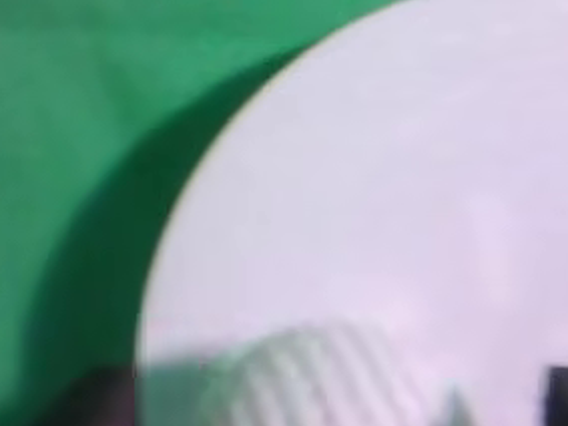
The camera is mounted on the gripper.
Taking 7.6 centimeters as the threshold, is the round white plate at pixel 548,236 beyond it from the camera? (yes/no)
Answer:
Yes
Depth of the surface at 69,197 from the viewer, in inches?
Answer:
6.8 inches
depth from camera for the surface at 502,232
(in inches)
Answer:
6.4 inches
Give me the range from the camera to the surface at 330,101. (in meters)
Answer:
0.156 meters
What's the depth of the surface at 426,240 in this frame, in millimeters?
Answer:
162 millimeters
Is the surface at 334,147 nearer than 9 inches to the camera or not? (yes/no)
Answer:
Yes
